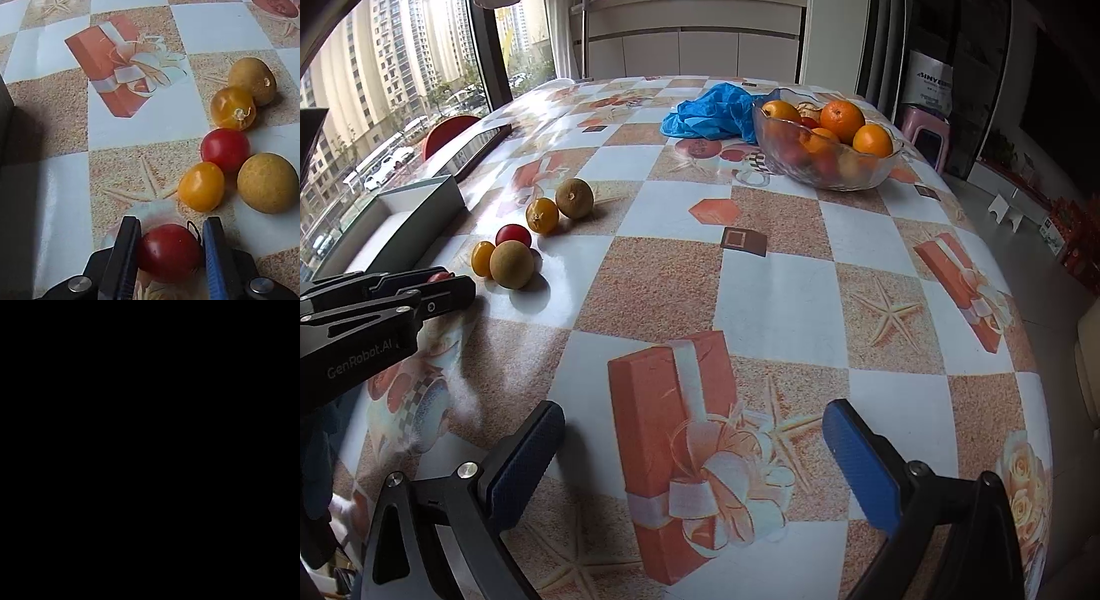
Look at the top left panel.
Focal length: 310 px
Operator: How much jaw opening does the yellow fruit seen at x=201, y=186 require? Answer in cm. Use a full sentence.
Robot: To grasp the yellow fruit seen at x=201, y=186, the gripper must open about 2.0 centimeters.
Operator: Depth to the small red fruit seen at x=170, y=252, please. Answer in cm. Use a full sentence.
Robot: Relative to the camera, the small red fruit seen at x=170, y=252 sits at a depth of 10.5 centimeters.
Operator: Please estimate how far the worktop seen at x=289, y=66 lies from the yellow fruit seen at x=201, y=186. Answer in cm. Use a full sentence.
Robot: Measured point to point, the worktop seen at x=289, y=66 and the yellow fruit seen at x=201, y=186 are 11.9 centimeters apart.
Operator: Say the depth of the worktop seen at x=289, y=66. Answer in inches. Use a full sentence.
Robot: Seen from the camera, the worktop seen at x=289, y=66 lies at a depth of 7.6 inches.
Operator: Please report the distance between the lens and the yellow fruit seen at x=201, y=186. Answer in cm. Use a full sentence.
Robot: The range from the camera to the yellow fruit seen at x=201, y=186 is 12.5 centimeters.
